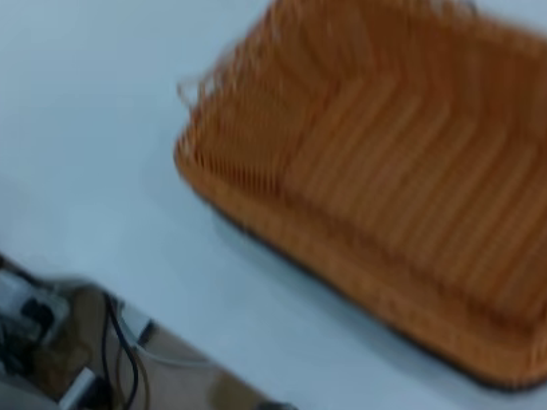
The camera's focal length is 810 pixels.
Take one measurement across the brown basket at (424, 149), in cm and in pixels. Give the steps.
Actual size ≈ 21.5 cm
Edge pixels: (342, 291), (517, 27)
Size in the image = √((517 − 342)² + (291 − 27)²) = 317 px
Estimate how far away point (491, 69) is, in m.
0.592
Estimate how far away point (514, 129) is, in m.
0.629
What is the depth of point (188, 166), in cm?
62.7
